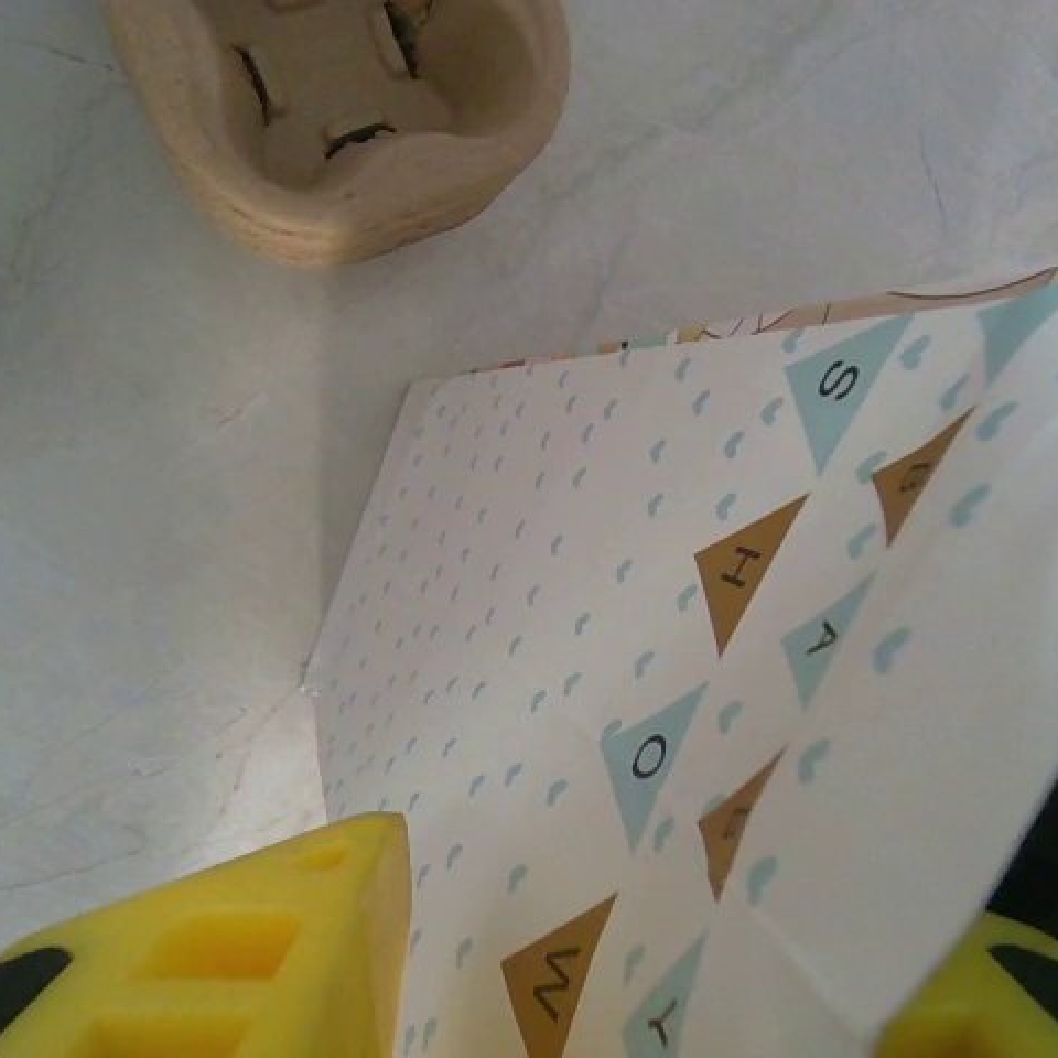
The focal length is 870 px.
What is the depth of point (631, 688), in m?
0.10
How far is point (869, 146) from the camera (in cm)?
35.1
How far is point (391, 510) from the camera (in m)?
0.26
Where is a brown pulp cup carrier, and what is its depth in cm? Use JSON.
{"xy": [340, 131], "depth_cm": 24.6}
